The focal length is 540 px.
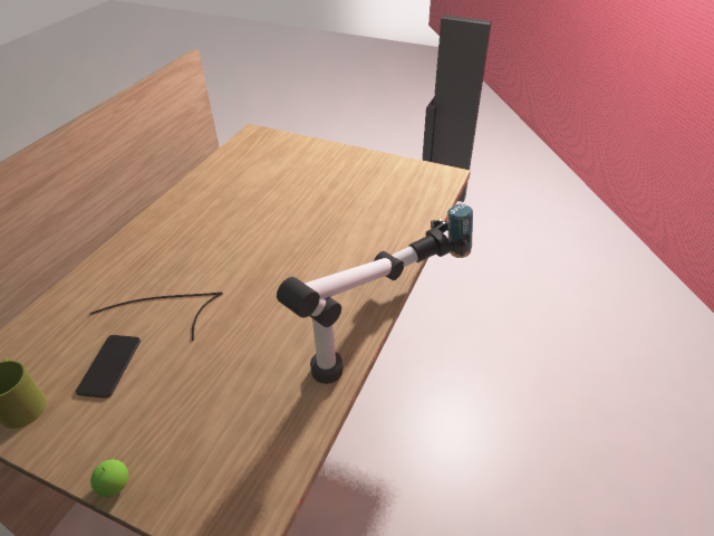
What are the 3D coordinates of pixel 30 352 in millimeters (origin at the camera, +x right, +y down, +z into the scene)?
(-730, 188, 1204)

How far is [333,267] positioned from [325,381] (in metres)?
0.363

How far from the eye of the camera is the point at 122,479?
943 mm

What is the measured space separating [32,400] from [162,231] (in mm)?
589

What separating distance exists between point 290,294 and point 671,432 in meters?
1.847

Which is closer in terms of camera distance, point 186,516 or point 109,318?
point 186,516

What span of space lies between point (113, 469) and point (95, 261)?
2.178 ft

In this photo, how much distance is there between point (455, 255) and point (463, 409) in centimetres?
101.2

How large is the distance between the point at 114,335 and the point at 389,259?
0.654 meters

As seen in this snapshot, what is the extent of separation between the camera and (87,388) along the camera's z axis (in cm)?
112.1

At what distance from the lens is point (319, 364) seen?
3.644 feet

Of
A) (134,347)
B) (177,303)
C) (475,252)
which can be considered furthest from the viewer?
(475,252)

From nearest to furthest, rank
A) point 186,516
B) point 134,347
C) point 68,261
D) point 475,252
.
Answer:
point 186,516 → point 134,347 → point 68,261 → point 475,252

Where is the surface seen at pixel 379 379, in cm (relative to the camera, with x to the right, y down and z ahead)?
(9.7, 46.8, 227.1)

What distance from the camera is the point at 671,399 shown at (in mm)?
2178

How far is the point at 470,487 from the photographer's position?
1923 millimetres

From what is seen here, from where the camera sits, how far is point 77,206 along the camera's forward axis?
5.150ft

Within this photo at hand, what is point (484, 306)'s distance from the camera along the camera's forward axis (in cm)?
256.7

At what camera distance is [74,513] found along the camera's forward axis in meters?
1.877

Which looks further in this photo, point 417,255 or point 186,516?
point 417,255

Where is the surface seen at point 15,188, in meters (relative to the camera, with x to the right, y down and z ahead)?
(-0.873, -0.204, 1.375)

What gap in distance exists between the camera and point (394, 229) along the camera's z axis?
1.505 m
